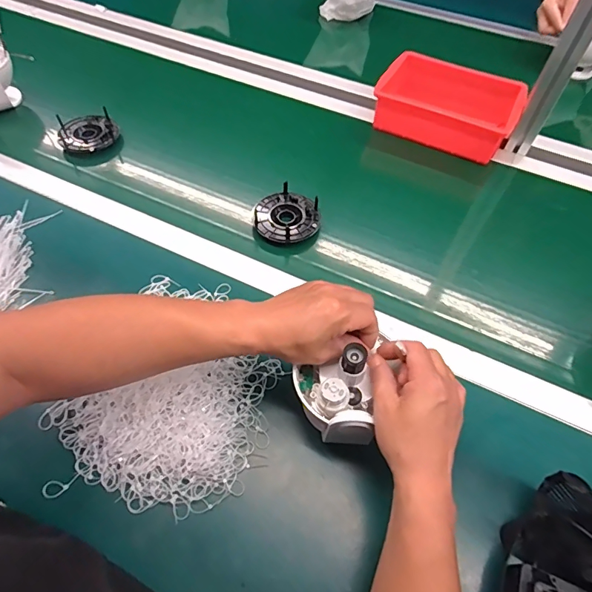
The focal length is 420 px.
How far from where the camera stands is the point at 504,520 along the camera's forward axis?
421 mm

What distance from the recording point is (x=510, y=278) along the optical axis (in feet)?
2.834

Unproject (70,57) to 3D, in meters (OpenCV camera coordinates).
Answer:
(-0.505, -0.533, 0.935)

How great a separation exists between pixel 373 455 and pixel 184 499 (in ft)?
0.660

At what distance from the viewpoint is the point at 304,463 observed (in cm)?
44.1

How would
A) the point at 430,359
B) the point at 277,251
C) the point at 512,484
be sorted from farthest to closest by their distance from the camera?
the point at 277,251, the point at 512,484, the point at 430,359

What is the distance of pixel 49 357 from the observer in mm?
345

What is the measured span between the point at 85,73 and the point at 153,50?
6.45 inches

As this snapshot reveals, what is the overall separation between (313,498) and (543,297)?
669 mm

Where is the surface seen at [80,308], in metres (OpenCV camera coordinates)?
(-0.187, 0.011, 0.364)

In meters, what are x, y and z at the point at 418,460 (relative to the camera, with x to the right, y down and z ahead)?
(0.099, 0.132, 0.337)

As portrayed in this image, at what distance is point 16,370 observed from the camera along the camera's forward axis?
0.337 meters

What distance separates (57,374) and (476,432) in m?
0.421

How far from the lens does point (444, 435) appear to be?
352 millimetres

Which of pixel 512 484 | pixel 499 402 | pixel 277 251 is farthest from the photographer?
pixel 277 251

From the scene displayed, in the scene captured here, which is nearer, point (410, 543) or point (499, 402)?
point (410, 543)

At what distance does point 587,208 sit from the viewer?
735 millimetres

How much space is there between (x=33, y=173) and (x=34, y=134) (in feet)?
0.246

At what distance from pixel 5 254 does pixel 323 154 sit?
0.635 meters

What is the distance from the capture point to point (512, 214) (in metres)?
0.803

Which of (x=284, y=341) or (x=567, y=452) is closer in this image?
(x=284, y=341)

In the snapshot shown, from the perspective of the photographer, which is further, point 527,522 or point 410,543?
point 527,522

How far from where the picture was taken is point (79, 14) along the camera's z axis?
0.986 metres
